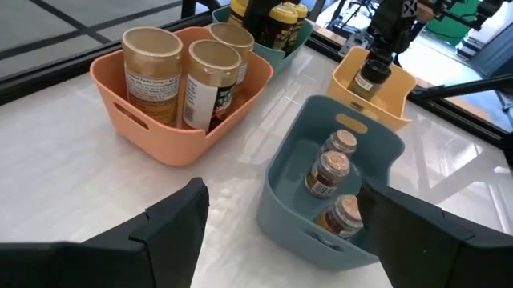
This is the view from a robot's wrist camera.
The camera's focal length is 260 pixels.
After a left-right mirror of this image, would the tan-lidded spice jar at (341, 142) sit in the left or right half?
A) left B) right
A) left
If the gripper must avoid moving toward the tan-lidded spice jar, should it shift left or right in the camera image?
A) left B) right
A) left
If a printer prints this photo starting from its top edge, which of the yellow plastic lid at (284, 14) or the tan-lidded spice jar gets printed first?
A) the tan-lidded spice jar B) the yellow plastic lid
B) the yellow plastic lid
